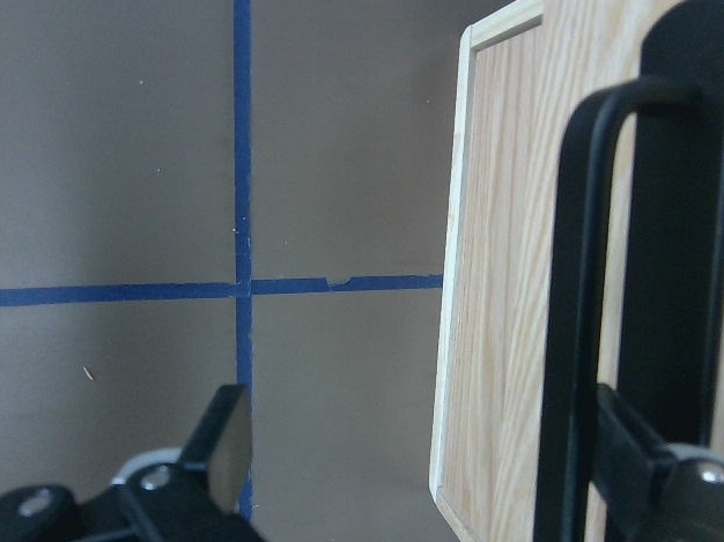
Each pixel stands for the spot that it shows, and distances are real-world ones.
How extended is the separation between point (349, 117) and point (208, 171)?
0.313 ft

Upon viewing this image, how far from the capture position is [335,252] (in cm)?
36.2

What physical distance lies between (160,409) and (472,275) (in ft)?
0.718

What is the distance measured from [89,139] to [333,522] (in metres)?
0.307

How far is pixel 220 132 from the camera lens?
32.9cm

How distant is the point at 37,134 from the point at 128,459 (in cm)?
20.6

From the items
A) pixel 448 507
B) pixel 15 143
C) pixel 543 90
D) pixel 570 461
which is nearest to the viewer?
pixel 570 461

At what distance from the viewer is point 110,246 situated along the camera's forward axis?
325mm

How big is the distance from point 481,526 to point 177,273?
0.812 ft

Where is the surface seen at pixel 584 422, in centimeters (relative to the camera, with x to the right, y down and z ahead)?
(5.5, 3.8, 13.3)

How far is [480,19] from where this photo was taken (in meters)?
0.359

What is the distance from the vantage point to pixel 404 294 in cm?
38.1

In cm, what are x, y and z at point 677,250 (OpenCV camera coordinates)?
(8.4, -0.6, 14.2)

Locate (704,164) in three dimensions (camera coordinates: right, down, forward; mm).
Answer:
(87, -27, 135)

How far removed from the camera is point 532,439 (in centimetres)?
28.5

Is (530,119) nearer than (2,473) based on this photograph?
Yes

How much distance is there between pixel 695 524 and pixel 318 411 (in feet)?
1.037

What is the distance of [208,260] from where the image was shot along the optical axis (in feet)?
1.120

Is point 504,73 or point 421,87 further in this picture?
point 421,87

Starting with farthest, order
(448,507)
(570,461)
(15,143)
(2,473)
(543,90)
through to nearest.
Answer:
(448,507), (2,473), (15,143), (543,90), (570,461)

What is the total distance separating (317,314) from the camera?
0.367 m

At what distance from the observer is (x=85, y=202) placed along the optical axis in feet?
1.039

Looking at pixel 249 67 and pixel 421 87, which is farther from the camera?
pixel 421 87
